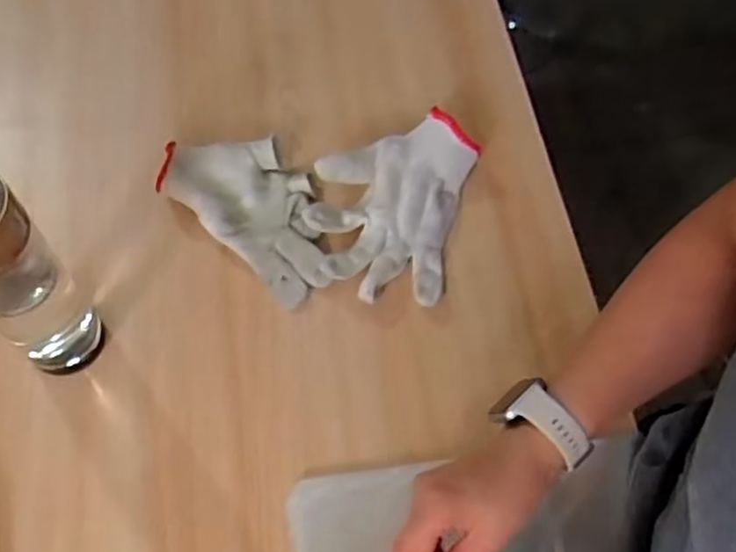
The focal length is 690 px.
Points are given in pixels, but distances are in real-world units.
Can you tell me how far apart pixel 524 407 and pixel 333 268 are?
0.215m

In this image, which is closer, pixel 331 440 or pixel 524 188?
pixel 331 440

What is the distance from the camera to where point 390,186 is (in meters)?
0.640

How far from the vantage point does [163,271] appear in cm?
60.8

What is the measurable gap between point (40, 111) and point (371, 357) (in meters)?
0.407

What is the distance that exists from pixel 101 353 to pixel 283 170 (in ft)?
0.763

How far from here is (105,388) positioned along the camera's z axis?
21.35 inches

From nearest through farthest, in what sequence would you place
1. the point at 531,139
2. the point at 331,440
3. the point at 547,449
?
the point at 547,449 < the point at 331,440 < the point at 531,139

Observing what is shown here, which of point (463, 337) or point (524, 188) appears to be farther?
point (524, 188)

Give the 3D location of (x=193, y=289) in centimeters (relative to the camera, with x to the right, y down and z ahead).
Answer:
(-15.3, 1.4, 59.8)

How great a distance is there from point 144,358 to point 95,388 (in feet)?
0.151

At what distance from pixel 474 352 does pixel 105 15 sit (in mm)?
553

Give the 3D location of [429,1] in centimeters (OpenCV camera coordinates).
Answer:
(6.1, -28.2, 76.8)

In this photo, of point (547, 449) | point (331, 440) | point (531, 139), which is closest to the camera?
point (547, 449)

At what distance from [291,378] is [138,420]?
0.416ft

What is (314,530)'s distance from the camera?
19.34 inches

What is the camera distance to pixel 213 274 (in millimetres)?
605

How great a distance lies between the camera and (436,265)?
1.980 feet

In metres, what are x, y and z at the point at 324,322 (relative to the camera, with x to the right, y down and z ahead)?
(-0.038, 0.041, 0.583)

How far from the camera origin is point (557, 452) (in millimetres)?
415

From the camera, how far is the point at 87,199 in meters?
0.642

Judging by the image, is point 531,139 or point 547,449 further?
point 531,139

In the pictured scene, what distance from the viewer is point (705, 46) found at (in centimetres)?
175.2
